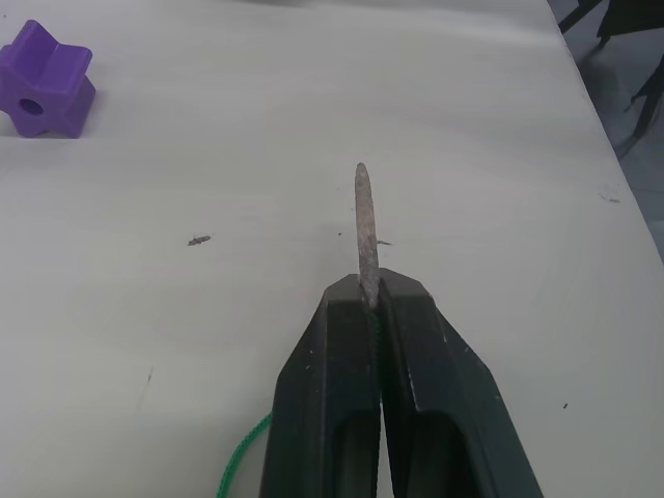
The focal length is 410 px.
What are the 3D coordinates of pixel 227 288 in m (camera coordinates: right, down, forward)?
(-0.031, 0.012, 0.124)

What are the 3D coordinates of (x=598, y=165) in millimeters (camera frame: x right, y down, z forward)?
(110, -34, 167)

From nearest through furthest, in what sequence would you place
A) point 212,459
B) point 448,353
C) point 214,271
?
point 448,353
point 212,459
point 214,271

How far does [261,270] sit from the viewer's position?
128 mm

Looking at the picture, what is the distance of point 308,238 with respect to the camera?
0.445 feet

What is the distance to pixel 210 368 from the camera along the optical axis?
0.11 metres

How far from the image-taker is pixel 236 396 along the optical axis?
0.350ft

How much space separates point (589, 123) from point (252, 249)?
0.16 metres

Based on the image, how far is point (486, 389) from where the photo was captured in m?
0.06

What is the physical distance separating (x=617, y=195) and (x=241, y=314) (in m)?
0.15

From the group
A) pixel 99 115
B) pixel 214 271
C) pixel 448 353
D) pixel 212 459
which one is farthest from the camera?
pixel 99 115

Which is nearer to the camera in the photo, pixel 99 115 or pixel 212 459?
pixel 212 459

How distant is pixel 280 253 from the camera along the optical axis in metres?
0.13

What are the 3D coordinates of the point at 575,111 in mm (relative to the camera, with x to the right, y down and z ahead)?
(113, -63, 186)

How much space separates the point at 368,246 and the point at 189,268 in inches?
2.38

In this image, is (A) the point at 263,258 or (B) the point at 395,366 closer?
(B) the point at 395,366

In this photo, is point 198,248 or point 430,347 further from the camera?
point 198,248

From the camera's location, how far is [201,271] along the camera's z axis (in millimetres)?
127

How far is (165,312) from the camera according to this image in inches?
4.67

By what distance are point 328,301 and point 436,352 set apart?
23 mm

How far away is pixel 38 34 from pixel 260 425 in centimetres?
15.6

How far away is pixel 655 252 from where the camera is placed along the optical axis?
14.3 centimetres

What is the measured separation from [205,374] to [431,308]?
0.219 ft
